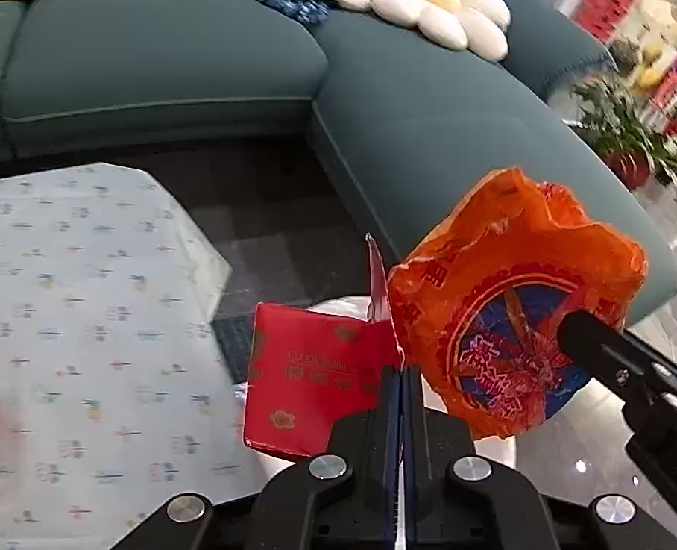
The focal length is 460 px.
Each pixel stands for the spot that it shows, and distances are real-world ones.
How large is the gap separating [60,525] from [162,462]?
105 millimetres

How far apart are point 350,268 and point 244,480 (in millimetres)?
815

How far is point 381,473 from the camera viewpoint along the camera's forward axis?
0.08 metres

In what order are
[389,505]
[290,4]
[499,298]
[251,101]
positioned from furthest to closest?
[290,4]
[251,101]
[499,298]
[389,505]

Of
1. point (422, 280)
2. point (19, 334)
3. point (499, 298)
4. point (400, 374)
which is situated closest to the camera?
point (400, 374)

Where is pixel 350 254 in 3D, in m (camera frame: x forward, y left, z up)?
(1.153, -0.031, 0.052)

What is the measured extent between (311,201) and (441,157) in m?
0.50

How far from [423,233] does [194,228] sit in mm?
355

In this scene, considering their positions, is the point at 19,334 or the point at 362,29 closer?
the point at 19,334

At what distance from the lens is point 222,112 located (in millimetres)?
895

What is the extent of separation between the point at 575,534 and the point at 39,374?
0.40 m

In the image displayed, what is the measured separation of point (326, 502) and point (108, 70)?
880 millimetres

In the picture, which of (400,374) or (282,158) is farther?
(282,158)

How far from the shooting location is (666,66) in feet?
6.35

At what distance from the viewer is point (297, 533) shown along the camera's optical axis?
6.5 cm

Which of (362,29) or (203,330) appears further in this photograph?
(362,29)

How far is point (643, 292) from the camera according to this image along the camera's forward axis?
0.82 metres

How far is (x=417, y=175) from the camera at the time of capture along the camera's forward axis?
2.513 ft

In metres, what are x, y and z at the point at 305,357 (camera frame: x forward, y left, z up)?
(0.150, 0.011, -0.027)

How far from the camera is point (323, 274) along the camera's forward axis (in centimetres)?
108.4

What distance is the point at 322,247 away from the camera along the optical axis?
1133 mm

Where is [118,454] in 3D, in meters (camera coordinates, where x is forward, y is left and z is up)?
(0.316, 0.178, -0.141)

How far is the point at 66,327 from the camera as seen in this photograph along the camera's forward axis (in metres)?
0.36
